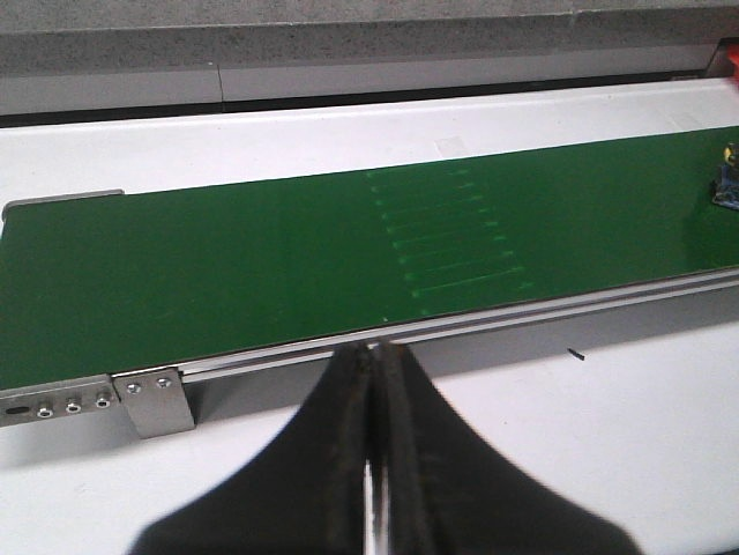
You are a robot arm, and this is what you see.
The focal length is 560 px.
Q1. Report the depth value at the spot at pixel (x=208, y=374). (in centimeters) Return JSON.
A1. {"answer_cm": 33}

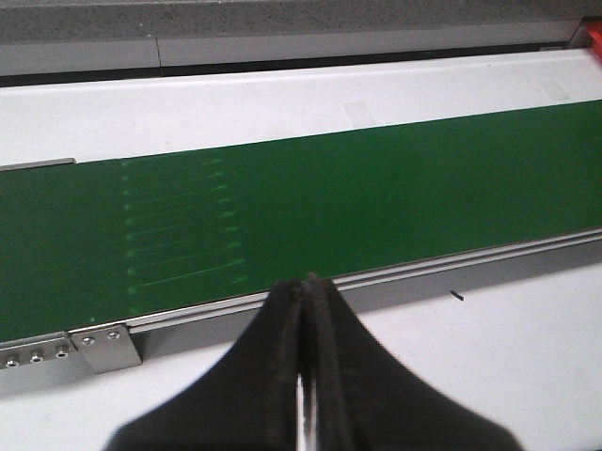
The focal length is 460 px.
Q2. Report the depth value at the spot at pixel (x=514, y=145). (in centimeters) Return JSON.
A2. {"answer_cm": 44}

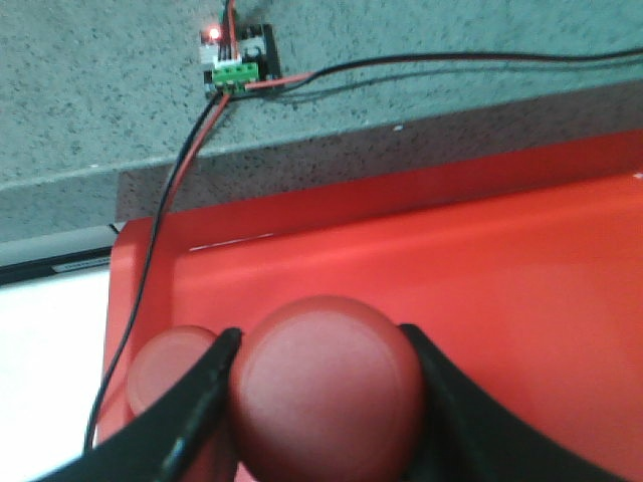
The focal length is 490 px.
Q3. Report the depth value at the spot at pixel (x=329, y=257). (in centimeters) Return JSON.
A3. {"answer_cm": 29}

